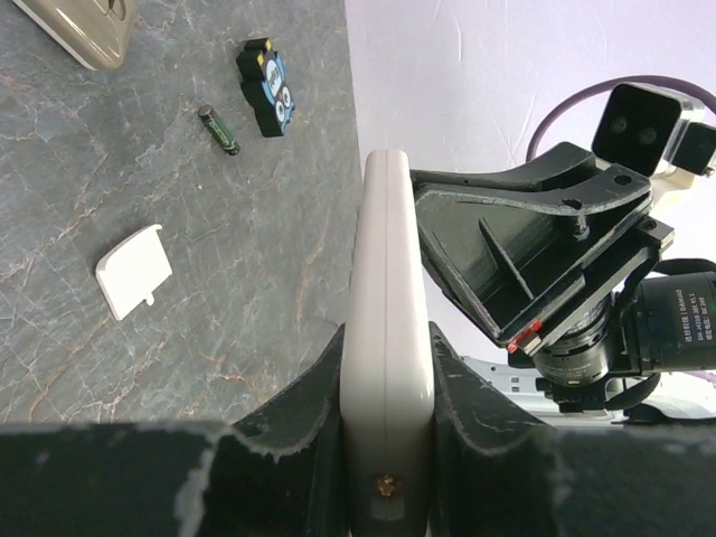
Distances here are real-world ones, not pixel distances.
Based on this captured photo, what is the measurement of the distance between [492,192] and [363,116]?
2.044ft

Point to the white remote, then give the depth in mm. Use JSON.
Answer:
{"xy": [385, 280], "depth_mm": 110}

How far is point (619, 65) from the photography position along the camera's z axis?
674mm

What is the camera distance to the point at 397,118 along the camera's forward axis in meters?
0.766

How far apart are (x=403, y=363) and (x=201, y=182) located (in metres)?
0.282

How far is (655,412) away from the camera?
487 mm

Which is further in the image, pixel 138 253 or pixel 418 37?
pixel 418 37

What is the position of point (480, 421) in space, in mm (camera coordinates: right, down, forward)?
(20, 24, 76)

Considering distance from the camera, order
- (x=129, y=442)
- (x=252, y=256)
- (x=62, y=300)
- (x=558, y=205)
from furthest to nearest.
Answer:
(x=252, y=256) → (x=62, y=300) → (x=558, y=205) → (x=129, y=442)

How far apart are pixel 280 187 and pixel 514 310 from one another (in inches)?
12.00

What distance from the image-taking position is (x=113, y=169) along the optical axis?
257mm

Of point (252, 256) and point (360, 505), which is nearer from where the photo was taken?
point (360, 505)

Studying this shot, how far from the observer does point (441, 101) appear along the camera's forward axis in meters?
0.746

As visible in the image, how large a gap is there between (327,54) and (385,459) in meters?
0.615

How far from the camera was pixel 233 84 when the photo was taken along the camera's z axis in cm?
37.9

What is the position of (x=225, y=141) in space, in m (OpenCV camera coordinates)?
(-0.094, -0.091, 0.355)

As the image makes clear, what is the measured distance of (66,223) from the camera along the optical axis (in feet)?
0.752

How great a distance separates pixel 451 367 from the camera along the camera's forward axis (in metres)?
0.103

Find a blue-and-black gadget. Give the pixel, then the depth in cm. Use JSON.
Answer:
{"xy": [267, 87], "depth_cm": 39.6}
